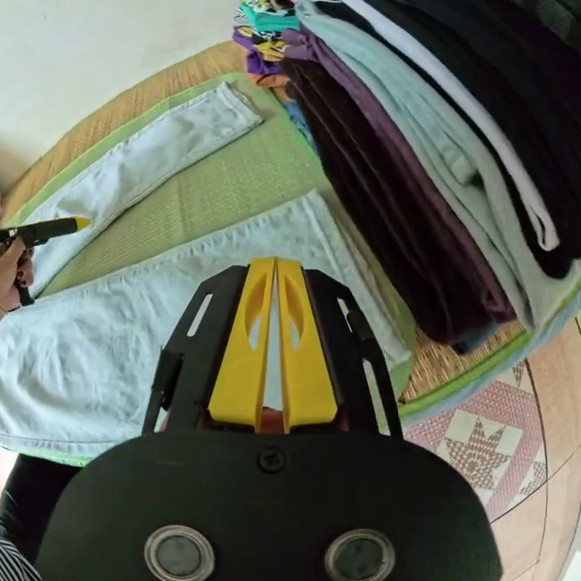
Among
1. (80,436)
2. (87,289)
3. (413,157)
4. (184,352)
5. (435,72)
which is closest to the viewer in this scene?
(184,352)

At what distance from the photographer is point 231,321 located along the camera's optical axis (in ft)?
0.27

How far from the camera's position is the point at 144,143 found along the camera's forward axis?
1.061ft

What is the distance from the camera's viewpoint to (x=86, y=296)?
0.25 meters

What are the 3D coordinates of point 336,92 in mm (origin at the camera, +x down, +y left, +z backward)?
(-166, -42, -167)

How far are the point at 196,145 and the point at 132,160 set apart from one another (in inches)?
5.00

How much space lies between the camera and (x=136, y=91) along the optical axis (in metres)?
0.41

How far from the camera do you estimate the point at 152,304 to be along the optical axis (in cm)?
22.9

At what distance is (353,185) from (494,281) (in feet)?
0.40

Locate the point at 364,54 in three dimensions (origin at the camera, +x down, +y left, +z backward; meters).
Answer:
(-0.172, -0.059, -0.128)

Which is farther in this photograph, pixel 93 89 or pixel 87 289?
pixel 93 89

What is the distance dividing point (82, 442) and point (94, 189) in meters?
0.38

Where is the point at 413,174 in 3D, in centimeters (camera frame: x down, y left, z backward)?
(-7.5, -8.4, -14.4)

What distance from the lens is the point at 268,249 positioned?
224mm

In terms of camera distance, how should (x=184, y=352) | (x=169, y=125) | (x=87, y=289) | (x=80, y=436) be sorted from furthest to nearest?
(x=169, y=125)
(x=87, y=289)
(x=80, y=436)
(x=184, y=352)

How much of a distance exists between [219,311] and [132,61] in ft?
2.40

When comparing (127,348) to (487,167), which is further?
(127,348)

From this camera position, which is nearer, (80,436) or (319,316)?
(319,316)

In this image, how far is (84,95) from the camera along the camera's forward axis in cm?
37.9

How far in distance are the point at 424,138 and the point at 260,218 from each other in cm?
16.1

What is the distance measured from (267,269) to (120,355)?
0.704ft

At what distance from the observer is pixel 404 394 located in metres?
0.17

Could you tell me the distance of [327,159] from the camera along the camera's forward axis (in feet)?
0.63
